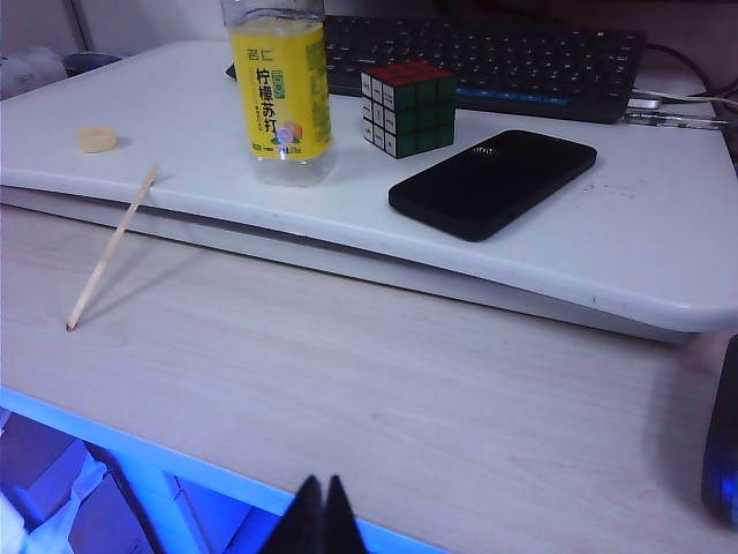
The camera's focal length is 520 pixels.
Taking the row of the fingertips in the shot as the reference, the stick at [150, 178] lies above it.
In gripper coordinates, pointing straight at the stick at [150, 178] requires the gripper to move down.
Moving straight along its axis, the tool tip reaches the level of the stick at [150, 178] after 33 centimetres.
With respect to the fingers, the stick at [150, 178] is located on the left.
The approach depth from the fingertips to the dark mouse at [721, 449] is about 9 centimetres.
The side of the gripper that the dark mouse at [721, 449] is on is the right.
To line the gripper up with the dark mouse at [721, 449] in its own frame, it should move 15 centimetres right and 10 centimetres down.
